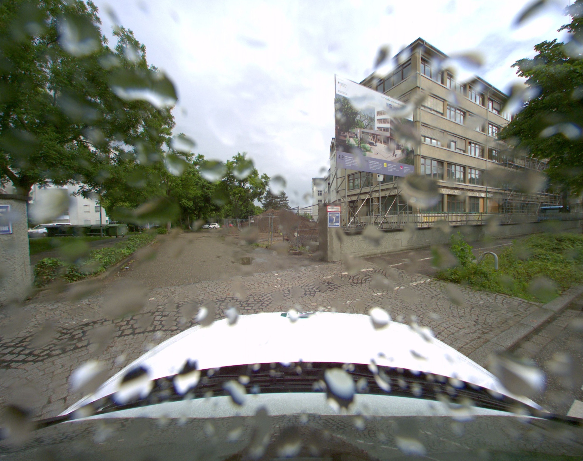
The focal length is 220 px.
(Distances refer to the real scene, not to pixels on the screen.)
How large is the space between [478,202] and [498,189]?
22.1 feet

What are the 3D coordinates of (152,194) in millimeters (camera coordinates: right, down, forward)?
(-8753, -2115, 13380)

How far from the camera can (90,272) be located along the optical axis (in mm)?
5170

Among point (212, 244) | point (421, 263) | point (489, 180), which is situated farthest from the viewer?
point (489, 180)

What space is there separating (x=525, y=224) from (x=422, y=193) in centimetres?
981

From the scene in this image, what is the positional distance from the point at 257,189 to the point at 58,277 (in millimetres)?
26469

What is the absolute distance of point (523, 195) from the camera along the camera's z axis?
41228 millimetres

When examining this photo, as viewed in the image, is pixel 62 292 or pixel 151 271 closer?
pixel 62 292

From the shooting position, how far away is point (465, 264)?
5302mm

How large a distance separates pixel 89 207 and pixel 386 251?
6210 centimetres

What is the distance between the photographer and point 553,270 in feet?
17.9

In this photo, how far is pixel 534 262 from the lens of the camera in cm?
516

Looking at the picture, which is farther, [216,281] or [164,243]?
[164,243]

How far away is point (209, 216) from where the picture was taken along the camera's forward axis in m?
59.9

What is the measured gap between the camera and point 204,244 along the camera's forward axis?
48.7 ft

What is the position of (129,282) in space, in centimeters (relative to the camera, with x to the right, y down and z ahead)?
(-393, 124, 517)

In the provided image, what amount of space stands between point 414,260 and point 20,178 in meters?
19.5

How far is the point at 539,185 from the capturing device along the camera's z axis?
2143 centimetres

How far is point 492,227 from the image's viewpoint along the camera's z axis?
13914 mm

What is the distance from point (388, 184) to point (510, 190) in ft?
85.6

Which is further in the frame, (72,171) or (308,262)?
(72,171)

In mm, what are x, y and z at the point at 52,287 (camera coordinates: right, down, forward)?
(-4898, 1158, 4394)

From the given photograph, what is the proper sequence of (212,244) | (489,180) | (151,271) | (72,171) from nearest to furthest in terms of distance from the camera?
(151,271) < (72,171) < (212,244) < (489,180)
